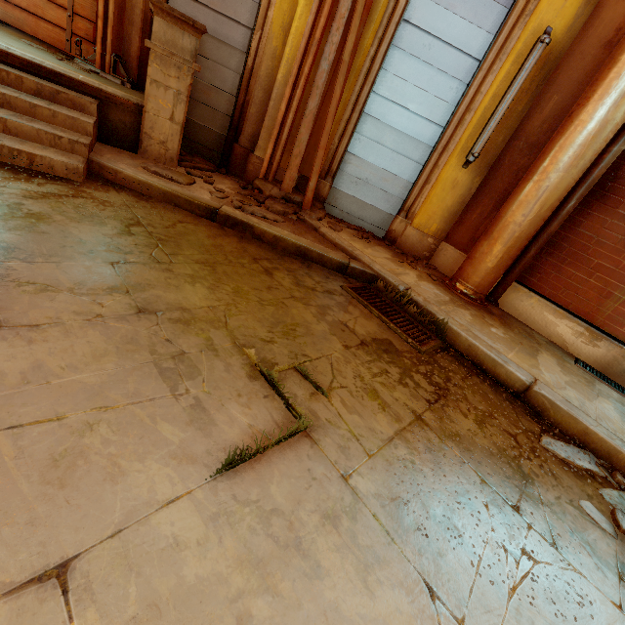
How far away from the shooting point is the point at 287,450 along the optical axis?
58.7 inches

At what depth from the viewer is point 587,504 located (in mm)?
2049

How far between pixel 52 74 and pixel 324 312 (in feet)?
12.2

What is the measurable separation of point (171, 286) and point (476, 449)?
2.33 metres

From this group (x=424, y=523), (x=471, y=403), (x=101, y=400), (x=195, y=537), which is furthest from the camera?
(x=471, y=403)

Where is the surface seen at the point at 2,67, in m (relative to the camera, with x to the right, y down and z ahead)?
(-2.93, -2.31, 2.95)

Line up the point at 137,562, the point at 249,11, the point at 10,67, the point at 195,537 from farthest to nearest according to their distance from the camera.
the point at 249,11, the point at 10,67, the point at 195,537, the point at 137,562

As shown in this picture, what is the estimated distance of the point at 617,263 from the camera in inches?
149

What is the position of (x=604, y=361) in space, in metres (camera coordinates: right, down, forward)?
(3.76, 0.64, 4.03)

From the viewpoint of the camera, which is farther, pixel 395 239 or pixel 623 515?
pixel 395 239

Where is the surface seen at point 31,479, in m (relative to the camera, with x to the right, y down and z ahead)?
(-0.92, 0.55, 1.02)

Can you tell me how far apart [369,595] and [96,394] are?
1.34m

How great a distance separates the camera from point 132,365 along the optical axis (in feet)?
5.02

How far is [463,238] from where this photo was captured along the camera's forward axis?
4.88 metres

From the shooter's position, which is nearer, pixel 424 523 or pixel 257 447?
pixel 257 447

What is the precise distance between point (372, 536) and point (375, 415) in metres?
0.71

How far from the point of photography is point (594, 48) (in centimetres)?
370

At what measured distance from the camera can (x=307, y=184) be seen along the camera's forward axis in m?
4.86

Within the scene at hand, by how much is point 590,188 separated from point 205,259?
4.54 meters

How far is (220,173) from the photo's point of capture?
480 cm

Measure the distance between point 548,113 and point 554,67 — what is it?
53 centimetres

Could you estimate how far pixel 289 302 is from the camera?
2.67 meters

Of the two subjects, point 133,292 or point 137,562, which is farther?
point 133,292
